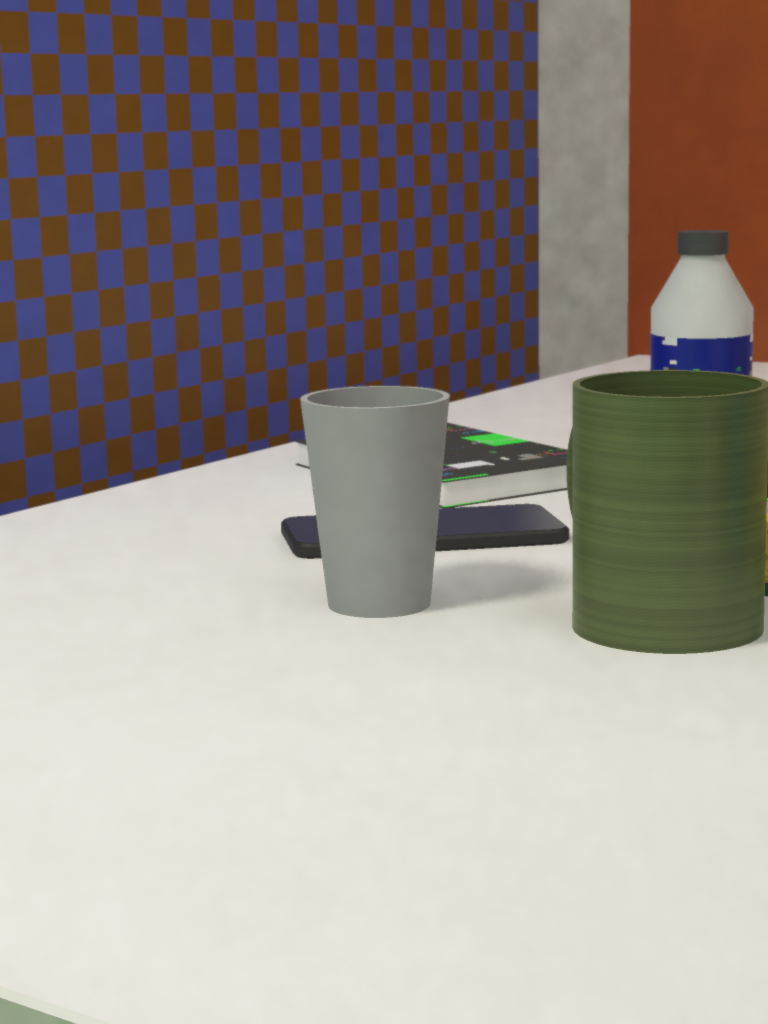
**Question:** Which is nearer in depth, the cup at pixel (377,494) or the point at (492,365)? Reply in plain English.
**Answer:** The nearer one is the cup at pixel (377,494).

**Question:** Which is nearer in depth, the point at (32,726) or the point at (388,461)? Reply in plain English.
**Answer:** The nearer one is the point at (32,726).

**Question:** Which is nearer in depth, the mug at pixel (668,509) or the point at (538,581)? Reply in plain English.
**Answer:** The nearer one is the mug at pixel (668,509).

